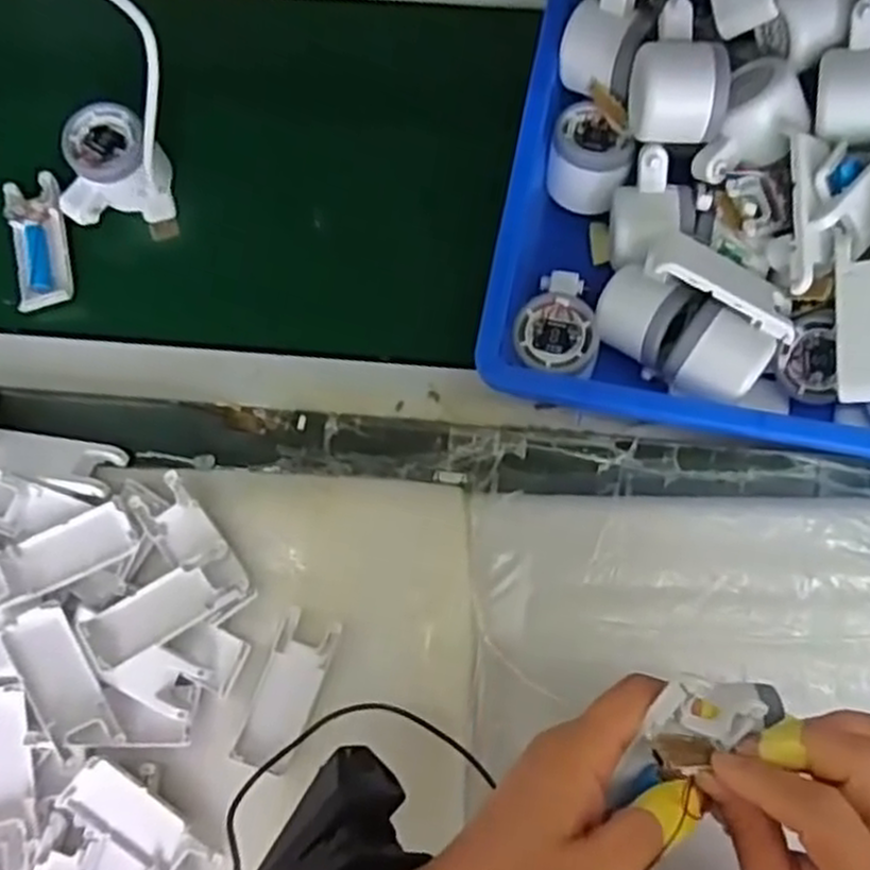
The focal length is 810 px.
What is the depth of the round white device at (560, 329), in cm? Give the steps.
Opposite edges: (556, 270), (557, 374)
Actual size ≈ 7.2 cm
Apparent size = √((557 − 556)² + (374 − 270)²) = 104 px
Depth = focal length × actual size / apparent size = 810 × 7.2 / 104 = 56.1 cm
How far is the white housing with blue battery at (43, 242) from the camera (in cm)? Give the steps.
Opposite edges: (39, 173), (59, 305)
Actual size ≈ 9.9 cm
Apparent size = √((59 − 39)² + (305 − 173)²) = 134 px
Depth = focal length × actual size / apparent size = 810 × 9.9 / 134 = 59.8 cm
